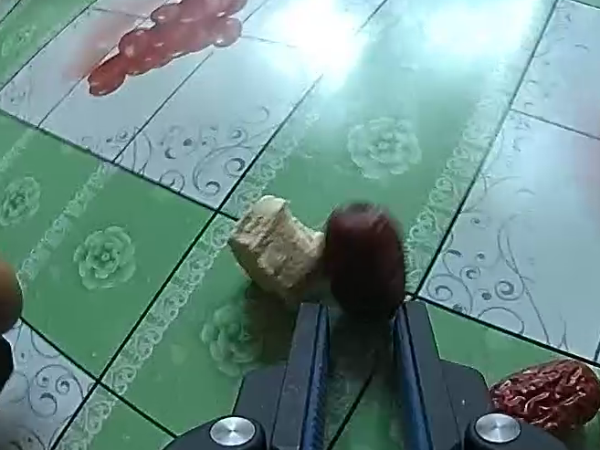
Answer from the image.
The wrinkled red date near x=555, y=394 would fall on which page of a book spread, right or left, if the image is printed mirrored?
(A) left
(B) right
(A) left

If the arm must grab whichever item is horizontally nearer the left edge of the image, which does it take, the brown round fruit near x=363, y=258 or the wrinkled red date?
(A) the brown round fruit
(B) the wrinkled red date
(A) the brown round fruit

